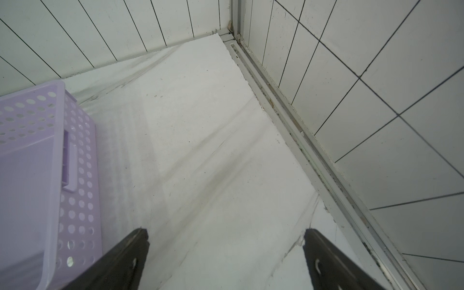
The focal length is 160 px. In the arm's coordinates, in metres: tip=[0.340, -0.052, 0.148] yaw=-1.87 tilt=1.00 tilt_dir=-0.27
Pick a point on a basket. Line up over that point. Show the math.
Basket: at (50, 241)
Where the gripper would land: (230, 244)
Error right in the picture ≈ -0.158 m
Error up in the picture ≈ -0.002 m
Picture right, in the arm's axes = (cos(yaw), sin(yaw)) = (cos(-1.87), sin(-1.87)) = (-0.295, -0.956)
Picture up, in the arm's axes = (-sin(yaw), cos(yaw)) = (0.956, -0.295)
Move = error right · picture right + error up · picture up = -0.158 · (-0.295, -0.956) + (-0.002) · (0.956, -0.295) = (0.045, 0.152) m
Goal = tip + move = (0.340, -0.052) + (0.045, 0.152) = (0.385, 0.100) m
Distance to move = √(0.045² + 0.152²) = 0.159 m
Lined up before the move (within 0.02 m)? 0.159 ≥ 0.02, so no
